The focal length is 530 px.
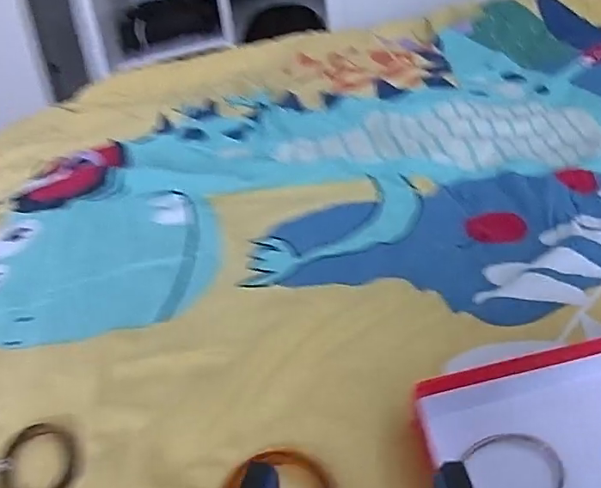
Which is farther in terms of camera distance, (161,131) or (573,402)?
(161,131)

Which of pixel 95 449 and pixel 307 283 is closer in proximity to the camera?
pixel 95 449

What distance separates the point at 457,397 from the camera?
32.2 cm

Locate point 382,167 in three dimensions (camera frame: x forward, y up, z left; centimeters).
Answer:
(60.2, 8.9, -9.2)

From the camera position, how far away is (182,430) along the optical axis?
0.355 m

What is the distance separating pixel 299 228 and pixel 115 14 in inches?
52.33

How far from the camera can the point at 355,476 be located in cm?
30.6

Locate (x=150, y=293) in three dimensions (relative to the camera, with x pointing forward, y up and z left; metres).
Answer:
(0.488, -0.043, 0.143)

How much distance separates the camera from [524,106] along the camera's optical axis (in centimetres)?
72.4

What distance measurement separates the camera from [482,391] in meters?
0.323

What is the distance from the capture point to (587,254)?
16.59 inches

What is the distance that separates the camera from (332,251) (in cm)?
49.3

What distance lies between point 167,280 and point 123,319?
0.060 metres

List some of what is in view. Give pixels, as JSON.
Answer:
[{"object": "dark ring", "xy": [38, 467]}, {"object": "silver bangle", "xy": [511, 480]}]

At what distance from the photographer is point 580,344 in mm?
316

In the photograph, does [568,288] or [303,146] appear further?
[303,146]

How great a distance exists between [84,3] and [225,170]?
1.013m

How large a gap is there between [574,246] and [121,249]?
458 mm
